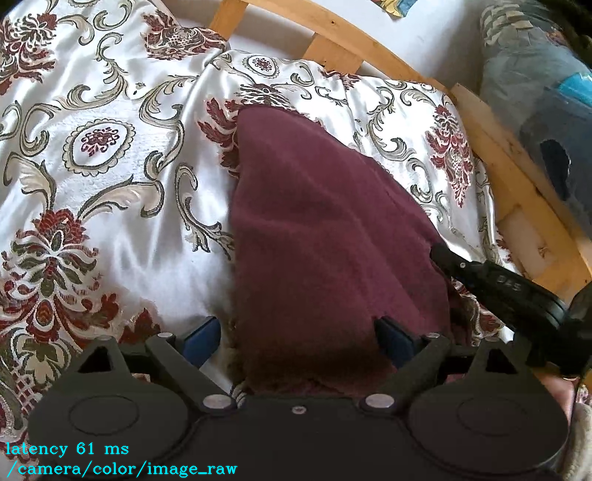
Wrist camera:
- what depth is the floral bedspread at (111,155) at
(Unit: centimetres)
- 18 cm
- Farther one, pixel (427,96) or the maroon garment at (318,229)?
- Pixel (427,96)
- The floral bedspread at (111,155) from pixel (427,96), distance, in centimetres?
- 51 cm
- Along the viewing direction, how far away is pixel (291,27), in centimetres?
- 39 cm
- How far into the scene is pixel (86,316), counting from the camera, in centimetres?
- 12 cm
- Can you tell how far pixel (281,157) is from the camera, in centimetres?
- 21 cm
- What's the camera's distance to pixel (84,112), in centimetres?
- 18 cm
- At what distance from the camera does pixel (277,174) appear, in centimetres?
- 20 cm
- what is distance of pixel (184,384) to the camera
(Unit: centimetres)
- 7 cm
